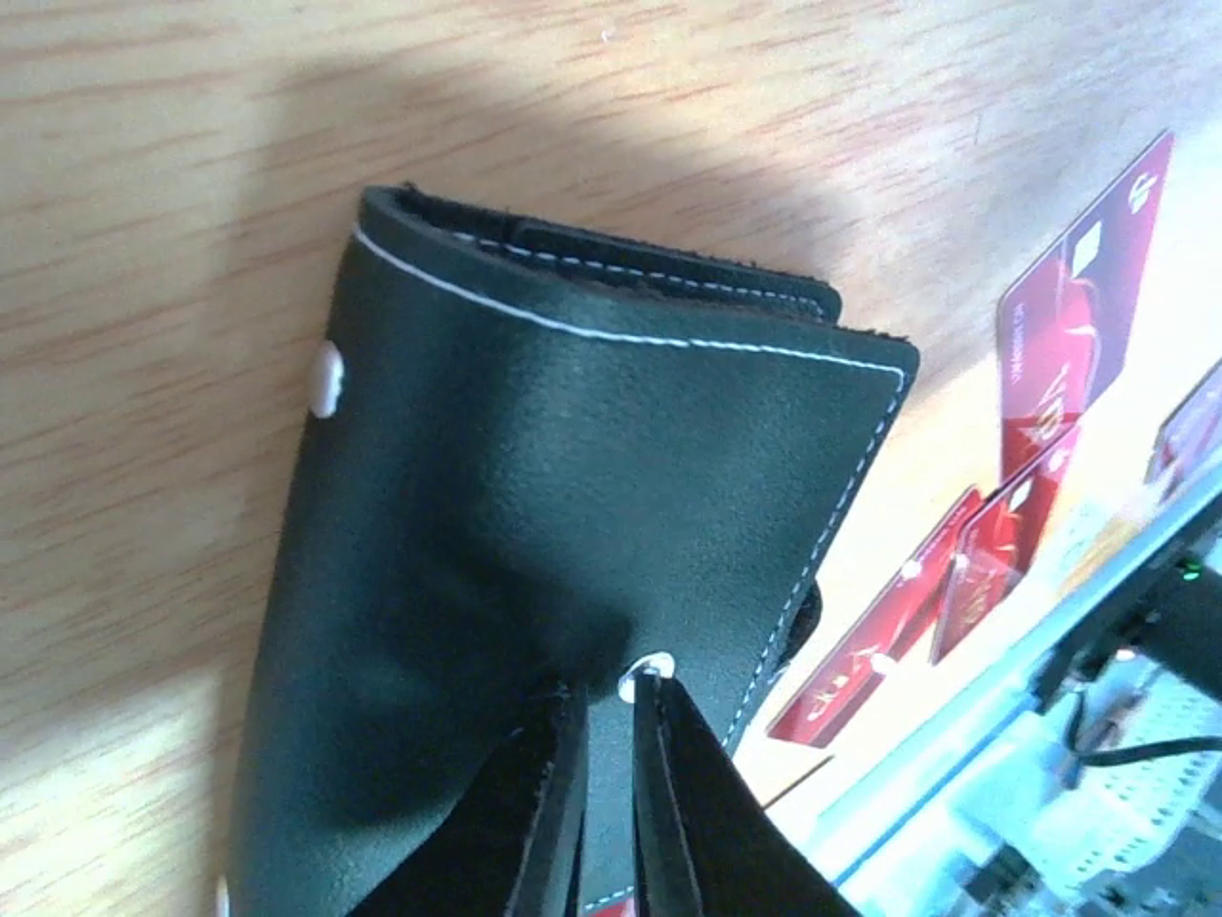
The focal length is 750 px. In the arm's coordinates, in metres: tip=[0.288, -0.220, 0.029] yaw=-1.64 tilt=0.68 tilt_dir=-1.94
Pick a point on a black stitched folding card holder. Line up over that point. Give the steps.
Black stitched folding card holder: pixel (596, 447)
Spot straight below the gripper: (606, 714)
Offset right in the image ≈ -0.001 m
Offset up in the image ≈ 0.041 m
Image right, in the arm's axes = (cos(yaw), sin(yaw)) = (cos(-1.64), sin(-1.64)) = (-0.069, -0.998)
Image up, in the arm's axes = (-sin(yaw), cos(yaw)) = (0.998, -0.069)
Move = offset right × image right + offset up × image up = -0.001 × (-0.069, -0.998) + 0.041 × (0.998, -0.069) = (0.041, -0.002) m
New position = tip + move = (0.288, -0.220) + (0.041, -0.002) = (0.329, -0.222) m
Distance to move = √(0.041² + (-0.002)²) = 0.041 m
Lined up already (within 0.02 m)? 0.041 ≥ 0.02, so no
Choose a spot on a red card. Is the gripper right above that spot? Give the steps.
Red card: pixel (1066, 314)
Spot straight below the gripper: (606, 714)
Offset right in the image ≈ 0.143 m
Offset up in the image ≈ 0.008 m
Image right, in the arm's axes = (cos(yaw), sin(yaw)) = (cos(-1.64), sin(-1.64)) = (-0.069, -0.998)
Image up, in the arm's axes = (-sin(yaw), cos(yaw)) = (0.998, -0.069)
Move = offset right × image right + offset up × image up = 0.143 × (-0.069, -0.998) + 0.008 × (0.998, -0.069) = (-0.002, -0.143) m
New position = tip + move = (0.288, -0.220) + (-0.002, -0.143) = (0.286, -0.363) m
Distance to move = √((-0.002)² + (-0.143)²) = 0.143 m
Lined up (within 0.02 m)? 0.143 ≥ 0.02, so no
